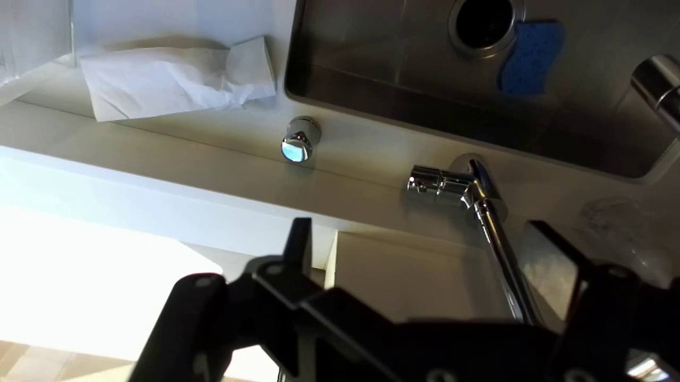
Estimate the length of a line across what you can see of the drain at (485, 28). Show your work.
Actual span ~ 10.1 cm
Endpoints: (449, 28), (513, 28)
Span in the image = 513 - 449 = 64 px
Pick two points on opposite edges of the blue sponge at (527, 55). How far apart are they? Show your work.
Actual span ~ 6.5 cm
Endpoints: (513, 51), (551, 64)
Span in the image = sqrt((551 - 513)**2 + (64 - 51)**2) = 40 px
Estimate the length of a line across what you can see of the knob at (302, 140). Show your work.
Actual span ~ 4.0 cm
Endpoints: (286, 132), (313, 146)
Span in the image = sqrt((313 - 286)**2 + (146 - 132)**2) = 30 px
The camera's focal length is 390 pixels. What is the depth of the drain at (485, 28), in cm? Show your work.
Depth = focal length * actual span / span in the image = 390 * 10.1 / 64 = 61.5 cm
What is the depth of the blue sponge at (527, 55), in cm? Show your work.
Depth = focal length * actual span / span in the image = 390 * 6.5 / 40 = 63.4 cm
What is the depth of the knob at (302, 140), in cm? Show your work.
Depth = focal length * actual span / span in the image = 390 * 4.0 / 30 = 52.0 cm
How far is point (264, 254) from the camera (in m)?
0.56
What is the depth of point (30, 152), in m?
0.46
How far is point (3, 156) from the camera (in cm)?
46.8
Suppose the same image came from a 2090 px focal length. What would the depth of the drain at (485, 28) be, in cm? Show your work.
Depth = focal length * actual span / span in the image = 2090 * 10.1 / 64 = 329.8 cm
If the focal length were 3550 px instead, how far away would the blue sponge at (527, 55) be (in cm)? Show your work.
Depth = focal length * actual span / span in the image = 3550 * 6.5 / 40 = 576.9 cm
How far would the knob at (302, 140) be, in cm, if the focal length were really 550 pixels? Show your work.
Depth = focal length * actual span / span in the image = 550 * 4.0 / 30 = 73.3 cm
